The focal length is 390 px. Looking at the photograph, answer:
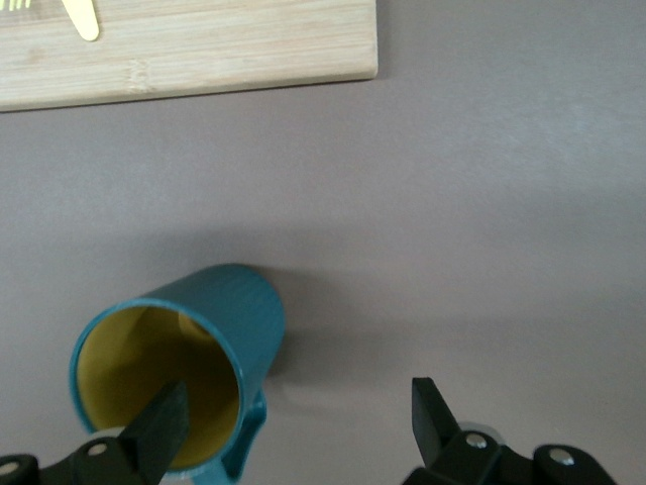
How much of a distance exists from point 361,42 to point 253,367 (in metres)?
0.172

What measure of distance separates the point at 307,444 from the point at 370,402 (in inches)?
2.05

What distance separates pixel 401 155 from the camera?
227 mm

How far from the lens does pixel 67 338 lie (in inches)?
10.51

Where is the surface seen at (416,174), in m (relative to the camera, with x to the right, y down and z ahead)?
(0.053, -0.041, 0.227)

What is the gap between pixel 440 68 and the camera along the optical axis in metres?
0.219

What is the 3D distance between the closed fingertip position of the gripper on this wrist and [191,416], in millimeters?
73

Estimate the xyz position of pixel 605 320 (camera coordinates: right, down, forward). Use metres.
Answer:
(0.163, 0.045, 0.226)

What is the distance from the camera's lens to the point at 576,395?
233 millimetres

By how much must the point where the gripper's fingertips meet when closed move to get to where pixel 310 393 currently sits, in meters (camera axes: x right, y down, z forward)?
(0.001, 0.037, 0.088)

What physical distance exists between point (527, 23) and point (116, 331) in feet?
0.872

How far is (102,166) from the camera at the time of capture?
248mm

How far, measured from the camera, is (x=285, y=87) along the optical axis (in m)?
0.229

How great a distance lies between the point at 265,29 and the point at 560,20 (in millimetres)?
159

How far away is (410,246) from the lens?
9.17 inches

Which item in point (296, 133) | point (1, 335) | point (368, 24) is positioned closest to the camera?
point (368, 24)

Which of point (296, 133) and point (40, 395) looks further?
point (40, 395)

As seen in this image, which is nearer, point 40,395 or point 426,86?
point 426,86

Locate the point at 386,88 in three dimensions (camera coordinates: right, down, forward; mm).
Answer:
(35, -89, 223)

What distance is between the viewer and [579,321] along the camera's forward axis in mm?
228

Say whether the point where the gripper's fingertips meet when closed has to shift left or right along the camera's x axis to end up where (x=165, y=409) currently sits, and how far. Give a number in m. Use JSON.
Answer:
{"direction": "left", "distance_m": 0.043}

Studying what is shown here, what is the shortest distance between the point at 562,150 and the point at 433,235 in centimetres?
8.5

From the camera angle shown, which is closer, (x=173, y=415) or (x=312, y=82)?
(x=173, y=415)

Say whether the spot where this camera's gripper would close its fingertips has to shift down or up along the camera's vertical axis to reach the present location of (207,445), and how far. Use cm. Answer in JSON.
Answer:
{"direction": "down", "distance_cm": 3.0}

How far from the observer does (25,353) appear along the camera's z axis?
272mm

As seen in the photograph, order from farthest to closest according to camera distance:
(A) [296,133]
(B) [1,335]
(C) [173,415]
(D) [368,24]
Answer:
(B) [1,335]
(A) [296,133]
(D) [368,24]
(C) [173,415]

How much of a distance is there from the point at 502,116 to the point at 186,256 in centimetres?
20.7
